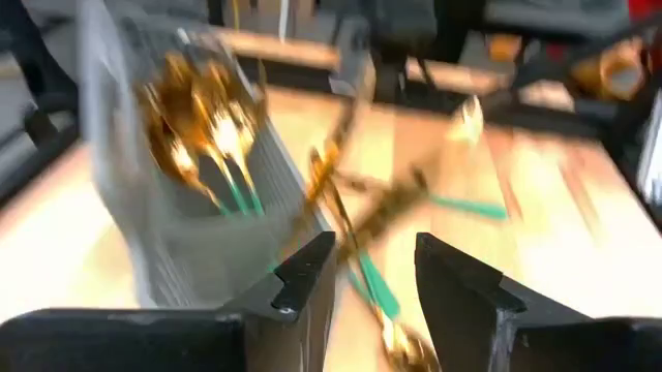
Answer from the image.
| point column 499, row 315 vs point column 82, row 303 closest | point column 499, row 315 |
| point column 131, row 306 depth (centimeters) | 27.6 |
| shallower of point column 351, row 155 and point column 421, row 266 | point column 421, row 266 |
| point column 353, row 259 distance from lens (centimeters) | 32.8 |
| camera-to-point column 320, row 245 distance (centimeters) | 9.2 |
